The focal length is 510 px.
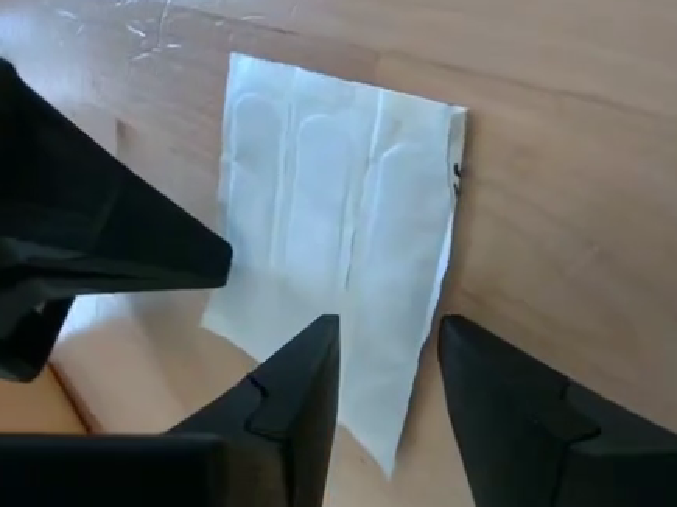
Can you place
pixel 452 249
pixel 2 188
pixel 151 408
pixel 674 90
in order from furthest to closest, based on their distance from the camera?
1. pixel 151 408
2. pixel 2 188
3. pixel 452 249
4. pixel 674 90

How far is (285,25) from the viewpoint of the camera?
11.2cm

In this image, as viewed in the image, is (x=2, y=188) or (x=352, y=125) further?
(x=2, y=188)

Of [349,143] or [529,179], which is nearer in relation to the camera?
[529,179]

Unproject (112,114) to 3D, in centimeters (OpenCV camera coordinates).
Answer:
(-8.1, -5.0, 18.0)

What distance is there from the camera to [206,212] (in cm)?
15.1

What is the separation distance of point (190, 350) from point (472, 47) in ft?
0.45

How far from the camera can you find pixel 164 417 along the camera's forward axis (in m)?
0.21

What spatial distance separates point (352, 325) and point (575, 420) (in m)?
0.06

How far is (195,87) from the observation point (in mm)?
141

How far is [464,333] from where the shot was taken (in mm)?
95

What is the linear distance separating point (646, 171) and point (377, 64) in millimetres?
52

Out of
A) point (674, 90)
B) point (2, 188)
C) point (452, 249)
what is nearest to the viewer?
point (674, 90)

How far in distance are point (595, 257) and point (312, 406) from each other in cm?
4.9

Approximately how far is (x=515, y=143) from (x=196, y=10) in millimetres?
95

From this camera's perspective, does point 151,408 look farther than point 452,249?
Yes

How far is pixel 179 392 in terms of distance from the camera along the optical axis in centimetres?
19.2

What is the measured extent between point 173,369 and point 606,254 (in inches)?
6.29

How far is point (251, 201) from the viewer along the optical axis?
0.14m

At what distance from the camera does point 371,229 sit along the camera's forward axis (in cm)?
10.7

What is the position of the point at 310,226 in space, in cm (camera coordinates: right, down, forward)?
(-0.7, -0.7, 12.1)

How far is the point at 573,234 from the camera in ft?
0.26

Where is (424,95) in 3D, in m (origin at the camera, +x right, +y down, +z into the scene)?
(0.016, -0.029, 0.092)
